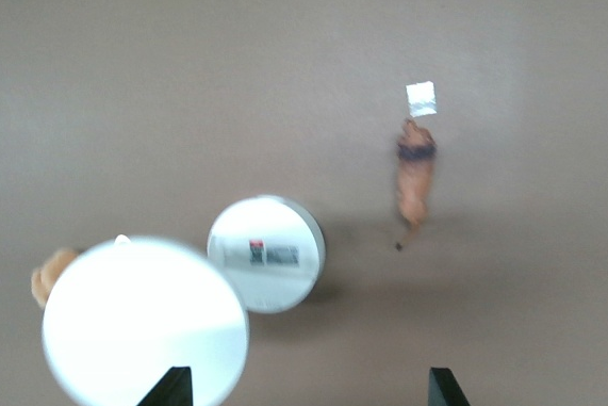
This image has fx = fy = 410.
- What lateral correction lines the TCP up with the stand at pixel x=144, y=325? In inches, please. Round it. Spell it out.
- four inches to the left
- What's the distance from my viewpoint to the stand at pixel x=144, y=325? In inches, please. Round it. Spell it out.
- nine inches
